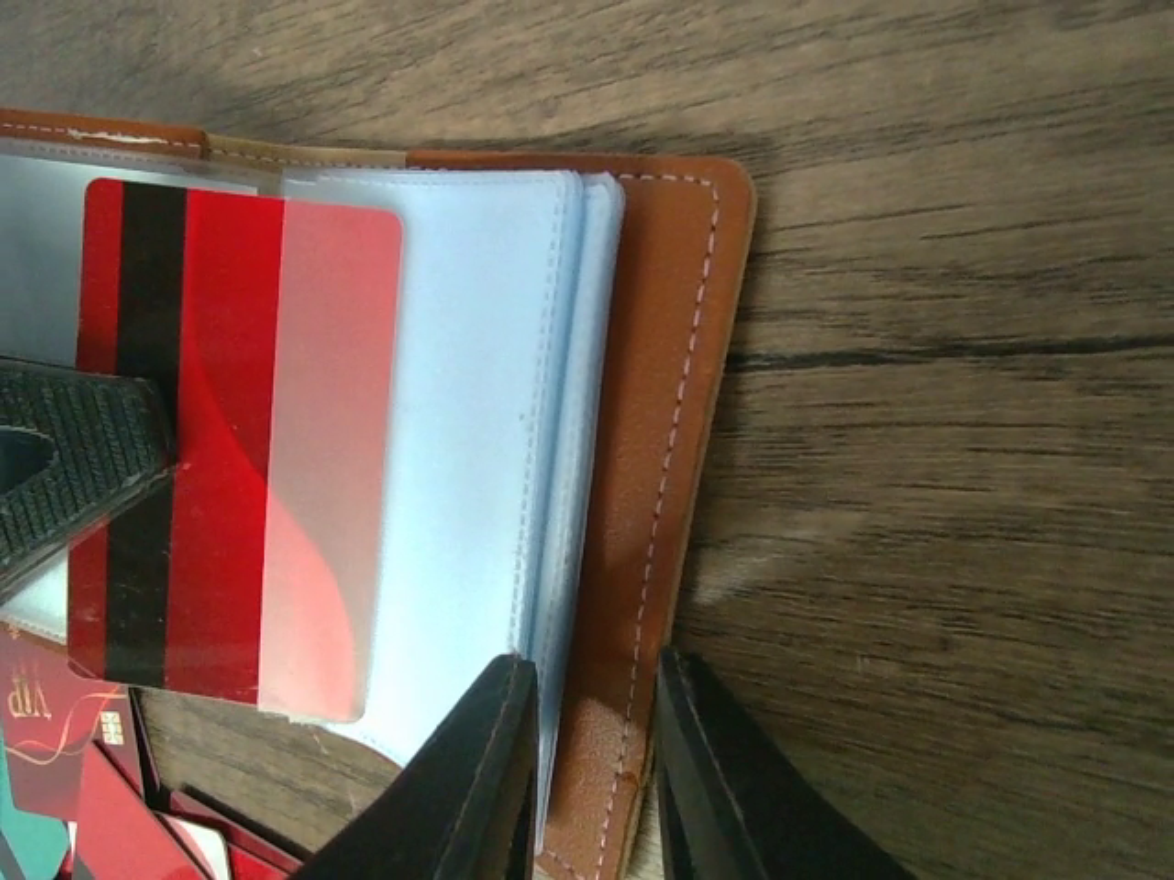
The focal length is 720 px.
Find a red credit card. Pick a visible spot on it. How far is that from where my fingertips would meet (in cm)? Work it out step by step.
Where the fingertips would meet: pixel (595, 698), depth ≈ 9.5 cm
Red credit card: pixel (230, 587), depth ≈ 11.7 cm
Ahead = object depth - fingertip depth = 11.7 - 9.5 = 2.2 cm
Right of the fingertips ≈ -6.0 cm
Down from the fingertips ≈ -1.0 cm
Distance = √(ahead² + right² + down²) = √(2.2² + (-6.0)² + (-1.0)²) = 6.5 cm
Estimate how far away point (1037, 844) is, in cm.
7.7
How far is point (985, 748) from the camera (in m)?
0.078
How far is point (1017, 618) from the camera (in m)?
0.076
